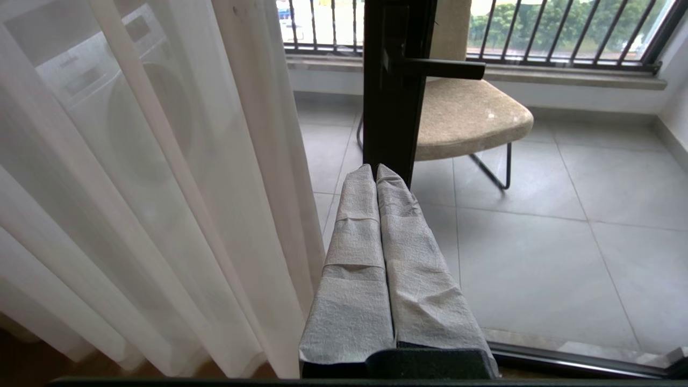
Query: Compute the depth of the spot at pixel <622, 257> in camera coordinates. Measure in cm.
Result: 138.7cm
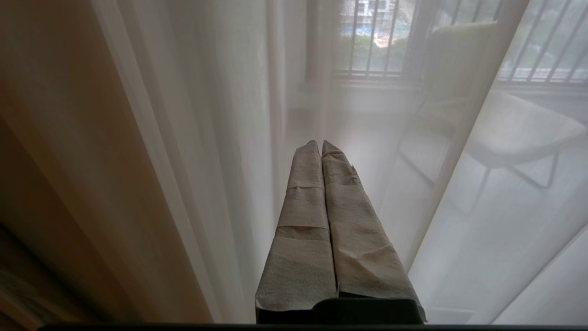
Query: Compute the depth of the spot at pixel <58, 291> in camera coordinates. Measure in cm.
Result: 64.4cm
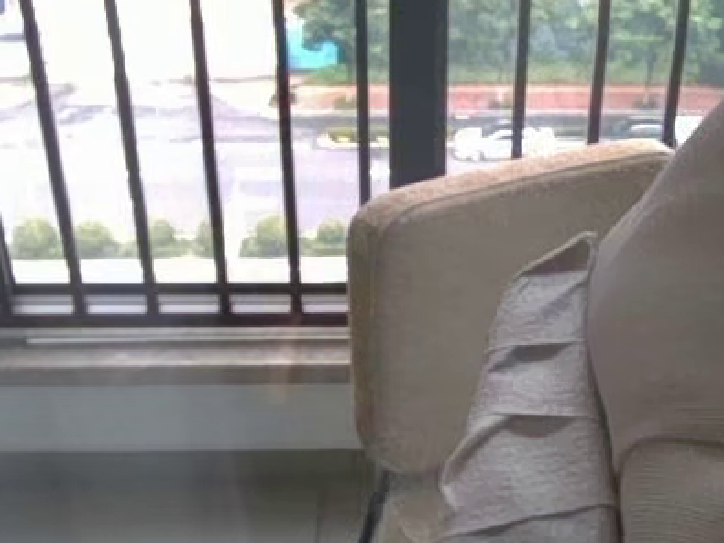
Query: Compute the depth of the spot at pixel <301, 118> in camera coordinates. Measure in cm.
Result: 177.5cm
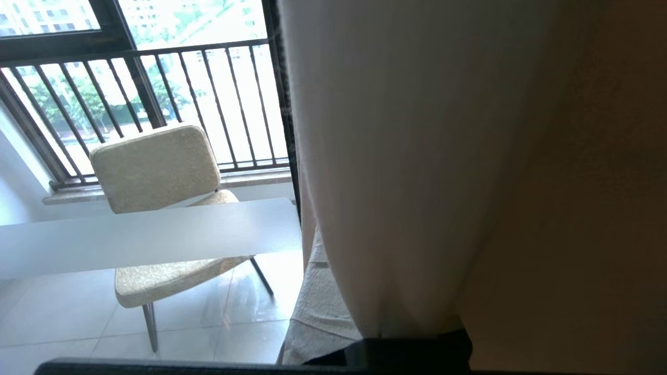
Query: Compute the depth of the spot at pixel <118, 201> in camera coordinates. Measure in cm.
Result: 149.4cm
